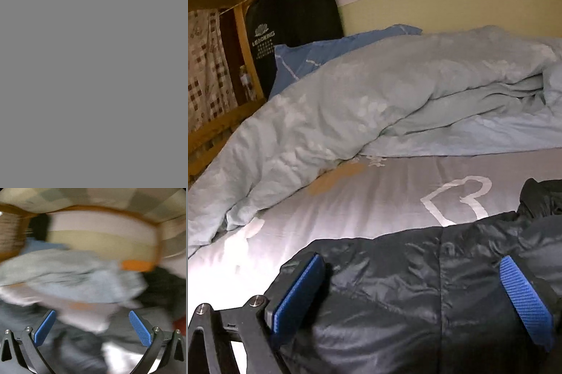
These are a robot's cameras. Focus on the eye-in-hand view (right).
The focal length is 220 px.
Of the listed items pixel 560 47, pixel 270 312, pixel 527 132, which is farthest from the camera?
pixel 560 47

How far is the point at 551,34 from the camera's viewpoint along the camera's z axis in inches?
22.17

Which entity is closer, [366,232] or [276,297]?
[276,297]

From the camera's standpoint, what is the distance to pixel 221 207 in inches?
16.96

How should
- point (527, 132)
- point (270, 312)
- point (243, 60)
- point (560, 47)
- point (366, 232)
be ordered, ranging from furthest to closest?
1. point (243, 60)
2. point (560, 47)
3. point (527, 132)
4. point (366, 232)
5. point (270, 312)

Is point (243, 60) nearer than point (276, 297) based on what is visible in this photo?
No

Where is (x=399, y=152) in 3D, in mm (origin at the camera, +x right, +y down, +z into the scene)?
(53, -76, 485)

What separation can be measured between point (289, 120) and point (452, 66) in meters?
0.454

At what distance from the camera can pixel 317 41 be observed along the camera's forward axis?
0.815 meters

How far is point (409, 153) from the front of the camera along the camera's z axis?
0.474 metres

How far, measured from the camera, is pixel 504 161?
0.364 meters

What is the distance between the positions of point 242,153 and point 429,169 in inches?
19.07

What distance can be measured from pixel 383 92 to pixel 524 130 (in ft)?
1.092

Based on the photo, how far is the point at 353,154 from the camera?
53.3 cm

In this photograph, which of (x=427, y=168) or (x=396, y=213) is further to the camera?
(x=427, y=168)

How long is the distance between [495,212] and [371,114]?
35.8 cm

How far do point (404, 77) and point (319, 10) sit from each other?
644 mm

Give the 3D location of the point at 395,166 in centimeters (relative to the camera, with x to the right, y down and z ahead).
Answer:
(4.3, -4.3, 45.9)

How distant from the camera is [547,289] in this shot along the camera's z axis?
0.202 ft

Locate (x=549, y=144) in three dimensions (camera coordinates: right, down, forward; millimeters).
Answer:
(344, -89, 335)

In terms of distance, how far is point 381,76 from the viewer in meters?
0.522

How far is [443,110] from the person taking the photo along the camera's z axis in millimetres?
493

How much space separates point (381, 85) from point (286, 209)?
36.0 cm
